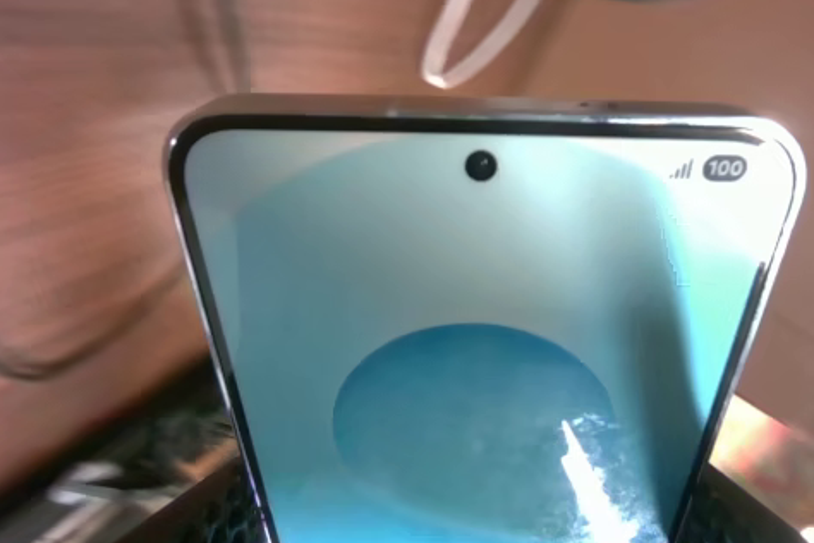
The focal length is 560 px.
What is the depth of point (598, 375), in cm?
7.4
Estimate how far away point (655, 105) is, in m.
0.06
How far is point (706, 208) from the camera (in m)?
0.06
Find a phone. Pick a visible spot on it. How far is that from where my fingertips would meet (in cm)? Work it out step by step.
Where the fingertips would meet: pixel (465, 486), depth ≈ 9.5 cm
Phone: pixel (483, 263), depth ≈ 6.6 cm
Ahead = object depth − fingertip depth = 6.6 − 9.5 = -2.9 cm
Right of the fingertips ≈ 0.2 cm
Down from the fingertips ≈ -3.7 cm
Distance = √(ahead² + right² + down²) = √((-2.9)² + 0.2² + (-3.7)²) = 4.7 cm
